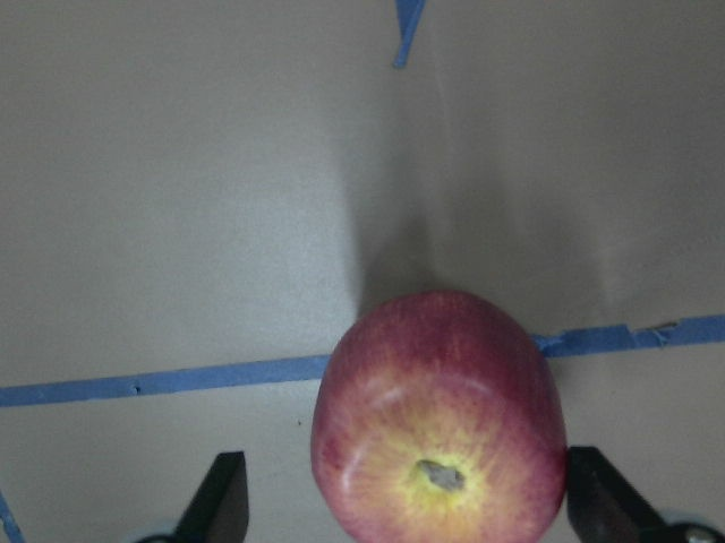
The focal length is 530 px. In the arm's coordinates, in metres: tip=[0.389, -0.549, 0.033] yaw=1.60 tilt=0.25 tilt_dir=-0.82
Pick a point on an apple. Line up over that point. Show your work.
Apple: pixel (438, 444)
Where the gripper would land: (403, 460)
Gap right in the picture ≈ 0.012 m
Gap up in the picture ≈ 0.023 m
Picture right, in the arm's axes = (cos(yaw), sin(yaw)) = (cos(1.60), sin(1.60)) = (-0.029, 1.000)
Picture up, in the arm's axes = (-sin(yaw), cos(yaw)) = (-1.000, -0.029)
Move = gap right × picture right + gap up × picture up = 0.012 × (-0.029, 1.000) + 0.023 × (-1.000, -0.029) = (-0.023, 0.011) m
Goal = tip + move = (0.389, -0.549) + (-0.023, 0.011) = (0.366, -0.538) m
Distance to move = √((-0.023)² + 0.011²) = 0.025 m
Lined up before the move (within 0.02 m)? 0.025 ≥ 0.02, so no
